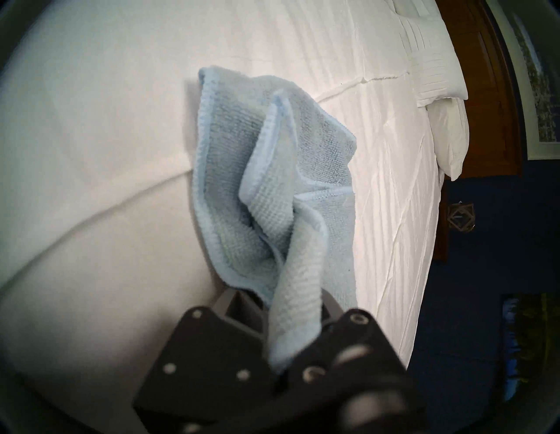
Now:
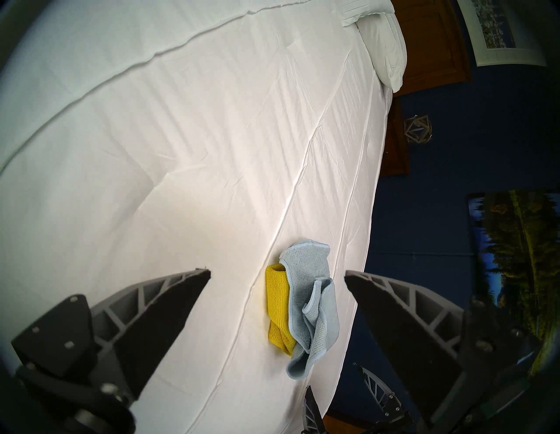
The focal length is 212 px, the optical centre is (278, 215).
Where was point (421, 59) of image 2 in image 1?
[475, 147]
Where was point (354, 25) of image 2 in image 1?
[425, 106]
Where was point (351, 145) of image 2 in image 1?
[418, 240]
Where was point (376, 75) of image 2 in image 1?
[436, 159]
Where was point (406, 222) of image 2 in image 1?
[438, 316]
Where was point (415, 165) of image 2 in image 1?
[454, 253]
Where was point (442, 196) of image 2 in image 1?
[479, 293]
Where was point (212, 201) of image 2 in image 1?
hidden
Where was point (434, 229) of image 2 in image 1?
[466, 328]
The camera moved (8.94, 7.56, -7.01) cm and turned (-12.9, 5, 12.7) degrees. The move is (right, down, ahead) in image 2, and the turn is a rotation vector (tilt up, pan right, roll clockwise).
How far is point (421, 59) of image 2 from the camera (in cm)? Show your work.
Match in image 1: (475, 147)
Lens distortion: too large to triangulate
Depth ≈ 128.5 cm
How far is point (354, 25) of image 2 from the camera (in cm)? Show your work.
Match in image 1: (425, 106)
Lens distortion: too large to triangulate
Depth ≈ 78.0 cm
